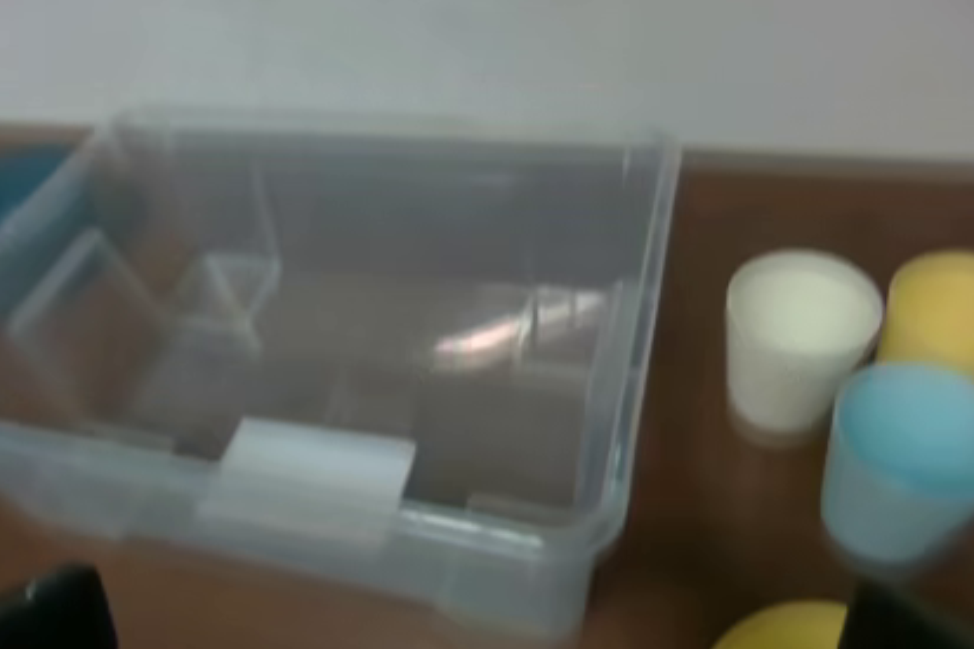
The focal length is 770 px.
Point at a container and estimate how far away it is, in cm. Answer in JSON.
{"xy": [300, 319], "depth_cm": 55.7}
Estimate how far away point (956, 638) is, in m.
0.07
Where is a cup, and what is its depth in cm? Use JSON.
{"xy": [805, 298], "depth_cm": 42.7}
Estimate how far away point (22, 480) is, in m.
0.40
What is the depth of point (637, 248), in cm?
49.7
